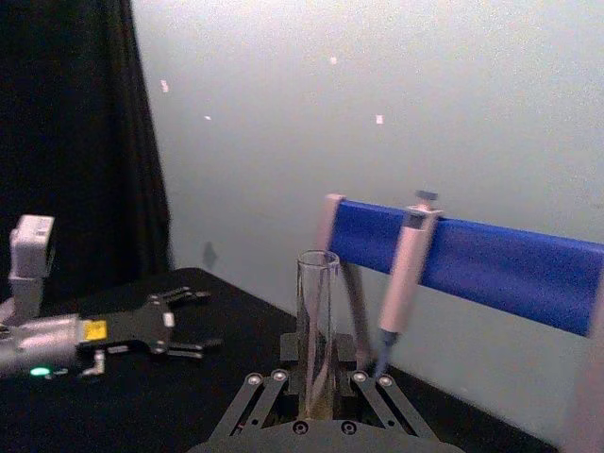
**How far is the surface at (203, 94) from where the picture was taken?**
30.9 inches

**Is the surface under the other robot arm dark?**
Yes, the surface beneath it is black.

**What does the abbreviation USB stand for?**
Universal Serial Bus.

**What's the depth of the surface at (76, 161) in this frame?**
35.1 inches

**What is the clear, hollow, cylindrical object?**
A glass test tube.

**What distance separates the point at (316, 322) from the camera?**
5.5 inches

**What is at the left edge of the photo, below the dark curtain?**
It is another robot arm with a gripper on its end.

